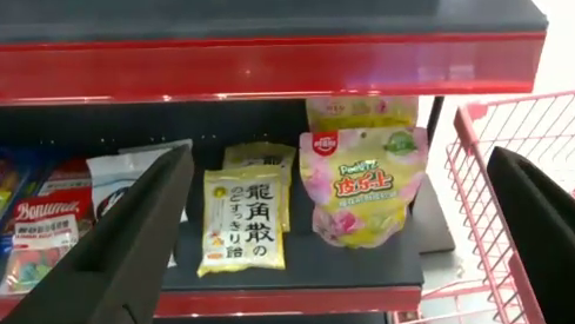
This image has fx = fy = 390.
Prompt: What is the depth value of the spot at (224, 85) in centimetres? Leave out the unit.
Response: 30.0

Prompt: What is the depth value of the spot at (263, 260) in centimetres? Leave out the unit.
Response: 58.8

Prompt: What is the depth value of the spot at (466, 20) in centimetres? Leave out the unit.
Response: 27.0

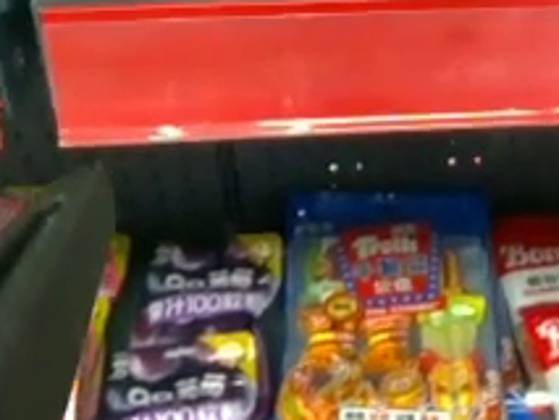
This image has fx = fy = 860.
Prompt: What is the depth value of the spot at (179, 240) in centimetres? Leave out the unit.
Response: 73.5

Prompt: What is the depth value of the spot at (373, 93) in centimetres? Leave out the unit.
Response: 28.6

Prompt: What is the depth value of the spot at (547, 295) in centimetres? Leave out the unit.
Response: 63.2

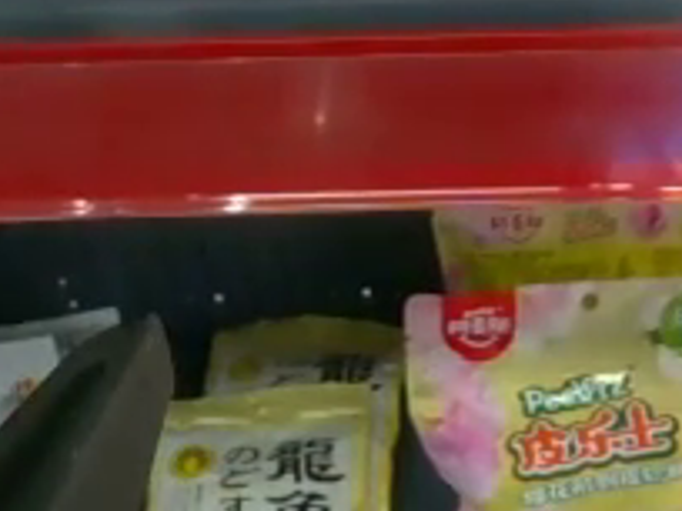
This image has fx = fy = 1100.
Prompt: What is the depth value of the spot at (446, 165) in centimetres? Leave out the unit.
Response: 29.3

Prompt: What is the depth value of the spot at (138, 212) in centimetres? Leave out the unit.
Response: 30.9

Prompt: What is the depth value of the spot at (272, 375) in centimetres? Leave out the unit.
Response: 70.9

